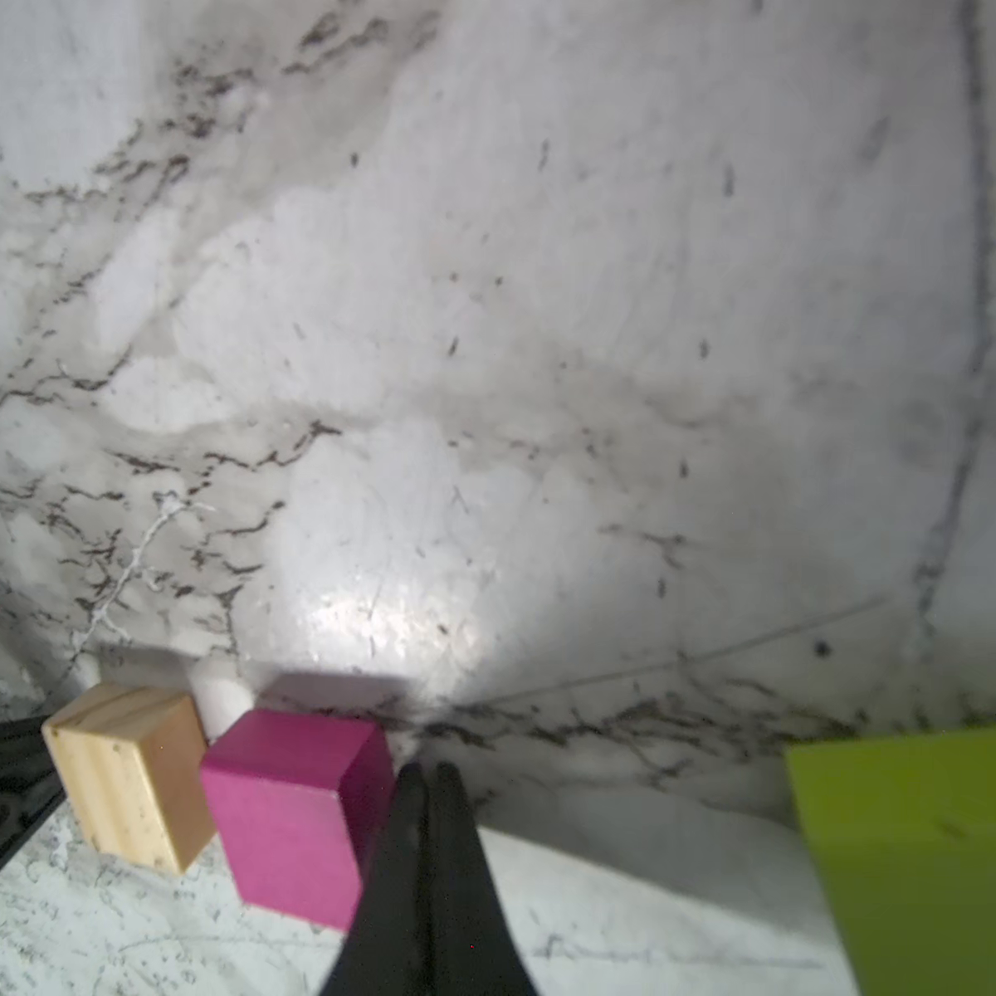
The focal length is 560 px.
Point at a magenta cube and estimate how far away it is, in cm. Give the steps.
Position in the image: (298, 776)
Opposite edges: (260, 905), (315, 716)
Span in pixels = sqrt((315 - 260)**2 + (905 - 716)**2) = 197 px
True span ~ 3.3 cm
Distance = focal length * true span / span in pixels = 560 * 3.3 / 197 = 9.4 cm
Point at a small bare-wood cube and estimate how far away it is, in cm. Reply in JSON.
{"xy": [126, 741], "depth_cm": 10.5}
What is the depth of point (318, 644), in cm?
9.9
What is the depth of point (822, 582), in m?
0.07
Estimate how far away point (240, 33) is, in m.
0.07
